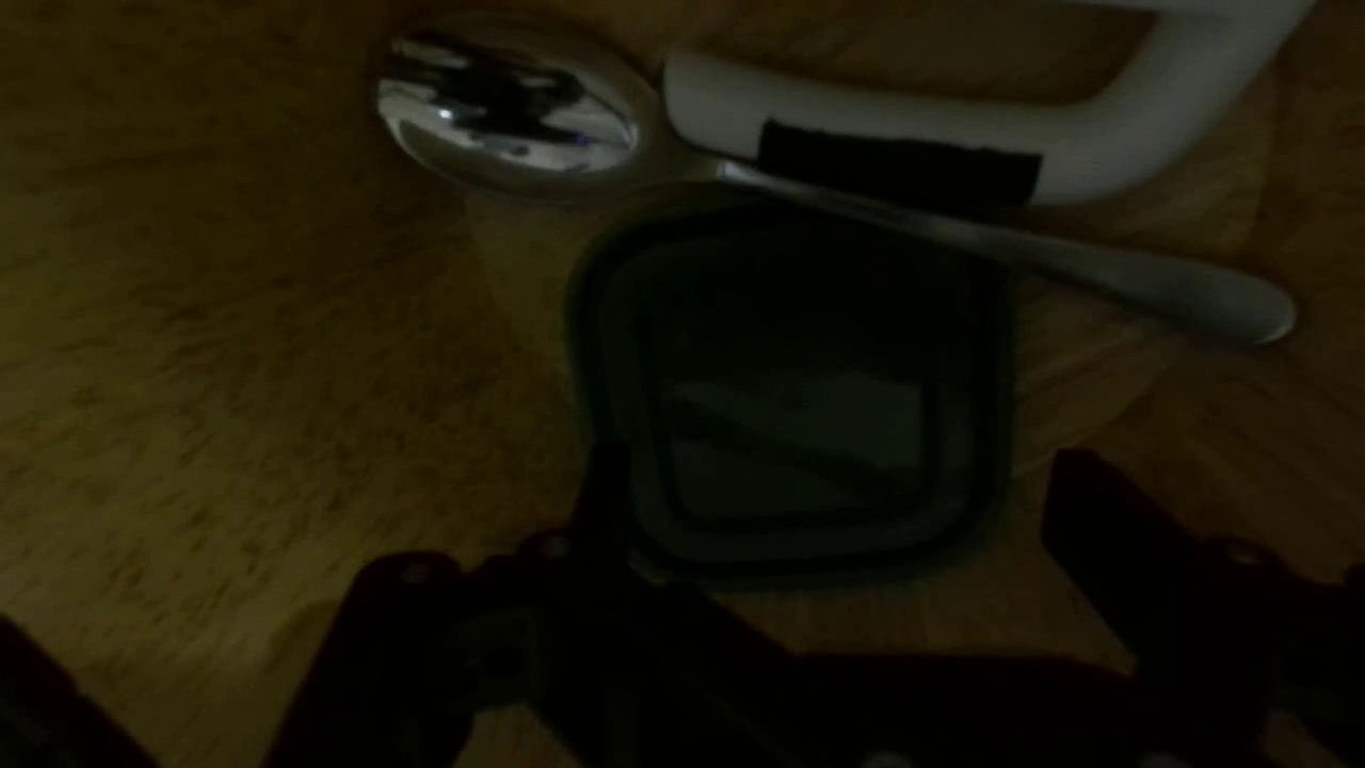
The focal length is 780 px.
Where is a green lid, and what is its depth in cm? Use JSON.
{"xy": [789, 427], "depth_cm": 17.2}
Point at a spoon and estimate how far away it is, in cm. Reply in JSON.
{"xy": [854, 203], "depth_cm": 14.9}
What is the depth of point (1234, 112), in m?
0.141
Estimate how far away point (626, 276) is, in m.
0.166
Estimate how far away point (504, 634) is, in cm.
11.3
